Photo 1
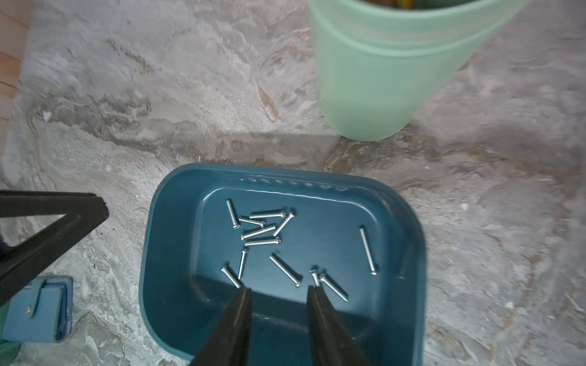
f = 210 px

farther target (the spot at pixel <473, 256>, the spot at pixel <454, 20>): The spot at pixel <473, 256>.
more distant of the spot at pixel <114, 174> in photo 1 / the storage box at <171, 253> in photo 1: The spot at pixel <114, 174> in photo 1.
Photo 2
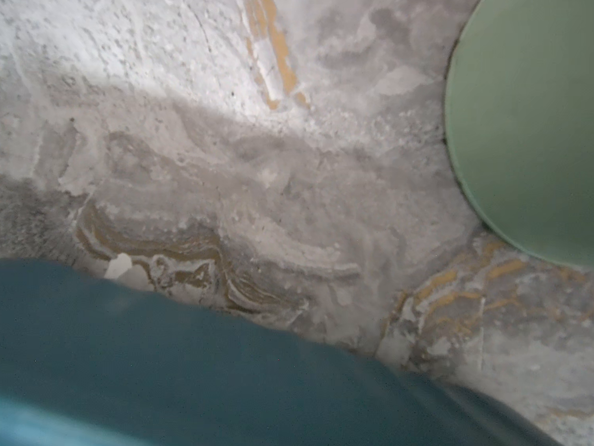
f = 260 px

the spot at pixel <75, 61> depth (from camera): 3.1 inches.
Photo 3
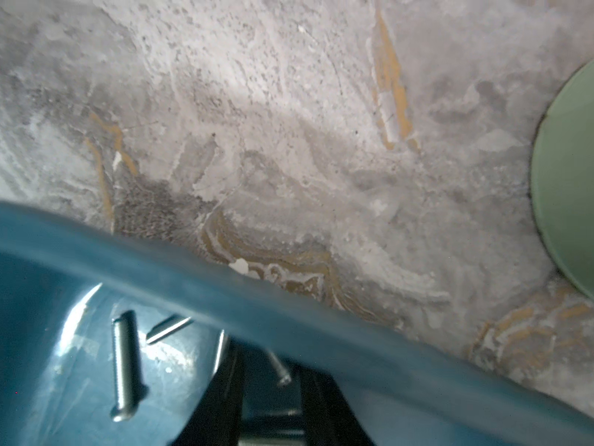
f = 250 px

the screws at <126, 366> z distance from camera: 3.6 inches.
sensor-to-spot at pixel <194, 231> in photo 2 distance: 3.6 inches.
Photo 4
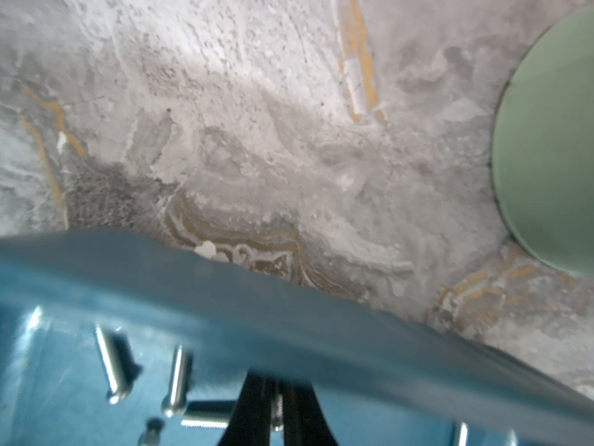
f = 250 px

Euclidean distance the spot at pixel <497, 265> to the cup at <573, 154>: 1.9 inches.
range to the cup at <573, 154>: 3.8 inches.
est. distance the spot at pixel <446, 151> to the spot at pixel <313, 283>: 2.9 inches.
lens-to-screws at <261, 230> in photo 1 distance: 9.5 inches.
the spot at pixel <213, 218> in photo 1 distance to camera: 10.2 inches.
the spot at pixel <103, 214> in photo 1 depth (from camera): 5.3 inches.
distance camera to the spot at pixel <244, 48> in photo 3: 3.9 inches.
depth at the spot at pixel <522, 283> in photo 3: 4.4 inches.
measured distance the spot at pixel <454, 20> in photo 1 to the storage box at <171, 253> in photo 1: 11.2 inches.
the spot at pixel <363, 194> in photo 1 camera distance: 8.4 inches.
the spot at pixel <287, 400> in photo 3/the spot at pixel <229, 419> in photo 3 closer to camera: The spot at pixel <229, 419> in photo 3.
